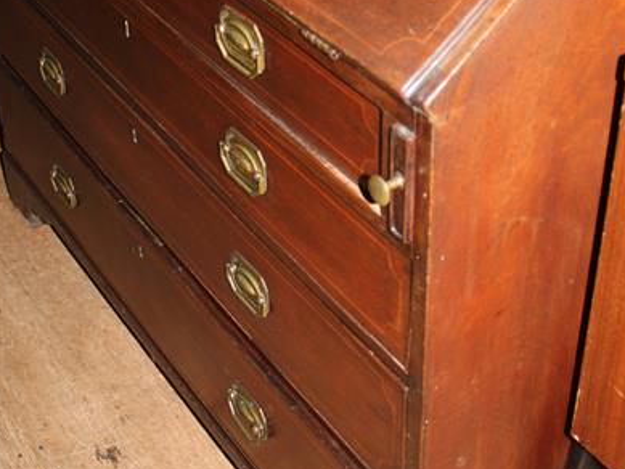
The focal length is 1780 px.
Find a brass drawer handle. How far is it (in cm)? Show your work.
Pixel: (240, 42)
Opposite edges: (222, 7), (257, 76)
Apparent span = sqrt((257 - 222)^2 + (76 - 7)^2) = 77 px
Real span ≈ 8.4 cm
Depth = focal length * real span / apparent span = 1780 * 8.4 / 77 = 194.2 cm
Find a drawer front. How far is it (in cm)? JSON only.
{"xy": [212, 355], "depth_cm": 231.8}
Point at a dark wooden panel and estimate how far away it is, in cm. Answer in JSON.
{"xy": [545, 198], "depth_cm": 182.3}
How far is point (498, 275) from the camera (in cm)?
183.2
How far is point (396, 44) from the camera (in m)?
1.69
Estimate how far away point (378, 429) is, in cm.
194.2
